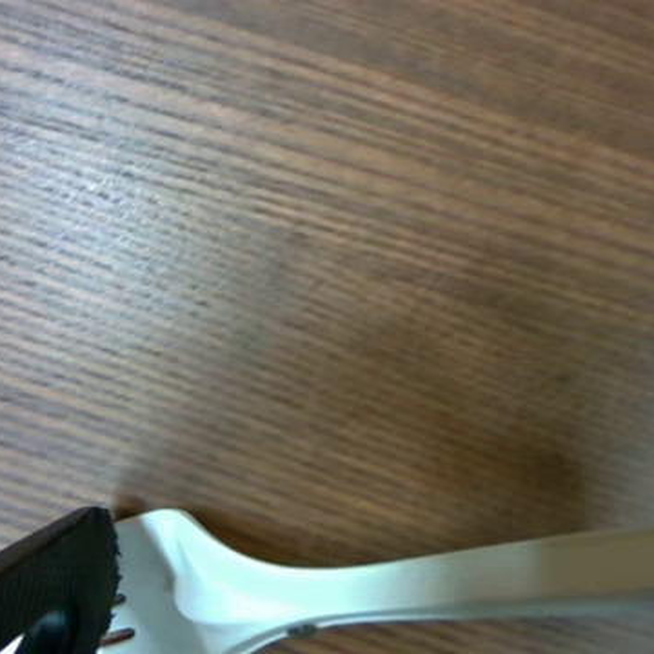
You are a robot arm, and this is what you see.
fingers -> the white plastic fork: lateral, vertical, depth?
Left 0.030 meters, down 0.016 meters, back 0.000 meters
